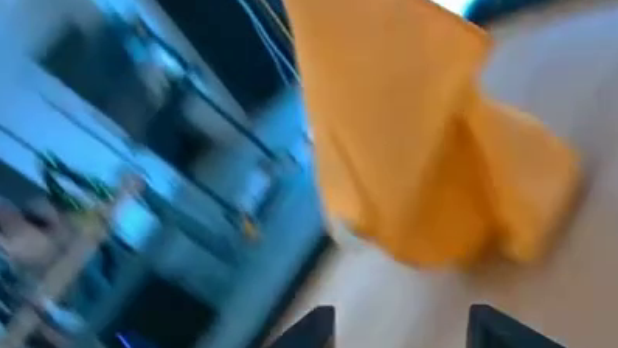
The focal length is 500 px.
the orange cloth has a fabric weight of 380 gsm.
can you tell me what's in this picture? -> a blurry, tilted view of an orange cloth over a pale surface, with dark gripper tips at the bottom and a cluttered, bluish room on the left.
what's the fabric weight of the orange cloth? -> 380 gsm
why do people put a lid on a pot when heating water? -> it keeps the heat in so the water boils faster.
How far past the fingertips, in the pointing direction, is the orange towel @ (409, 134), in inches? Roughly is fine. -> 9 inches
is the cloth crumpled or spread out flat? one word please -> crumpled
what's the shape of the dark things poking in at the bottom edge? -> blunt and blocky
